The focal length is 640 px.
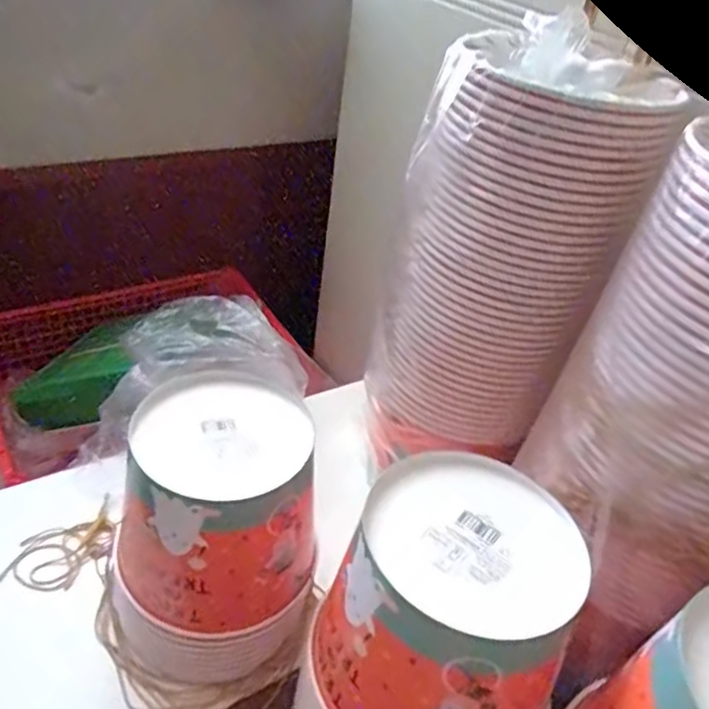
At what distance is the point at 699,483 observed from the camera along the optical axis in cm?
38.4

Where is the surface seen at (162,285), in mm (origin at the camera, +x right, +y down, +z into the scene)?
(-339, -122, 1121)

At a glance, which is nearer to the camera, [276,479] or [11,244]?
[276,479]

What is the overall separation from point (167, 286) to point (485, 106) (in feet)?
2.637

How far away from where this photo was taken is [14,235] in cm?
81.4

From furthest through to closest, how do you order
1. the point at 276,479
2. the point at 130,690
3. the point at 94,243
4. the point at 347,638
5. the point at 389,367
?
the point at 94,243 > the point at 389,367 > the point at 130,690 > the point at 276,479 > the point at 347,638

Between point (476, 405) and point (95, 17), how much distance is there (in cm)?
71.4

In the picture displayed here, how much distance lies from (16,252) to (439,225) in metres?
0.637

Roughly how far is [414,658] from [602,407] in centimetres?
19.1

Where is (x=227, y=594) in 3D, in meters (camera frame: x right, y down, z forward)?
(-0.090, 0.171, 0.462)

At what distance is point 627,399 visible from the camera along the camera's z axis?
397 mm

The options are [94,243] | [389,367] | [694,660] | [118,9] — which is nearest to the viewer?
[694,660]

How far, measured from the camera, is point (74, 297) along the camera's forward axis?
3.280ft

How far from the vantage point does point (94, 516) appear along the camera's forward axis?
1.983 feet

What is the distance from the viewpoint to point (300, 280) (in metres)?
1.227

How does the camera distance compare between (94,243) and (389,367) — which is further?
(94,243)

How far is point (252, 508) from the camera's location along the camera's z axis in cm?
42.8

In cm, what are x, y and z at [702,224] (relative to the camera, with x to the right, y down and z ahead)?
(17.8, -6.7, 33.5)

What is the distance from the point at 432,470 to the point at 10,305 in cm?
76.6

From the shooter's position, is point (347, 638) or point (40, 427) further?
point (40, 427)

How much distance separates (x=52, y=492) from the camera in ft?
2.009

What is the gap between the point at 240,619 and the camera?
484mm

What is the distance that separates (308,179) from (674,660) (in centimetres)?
95.3
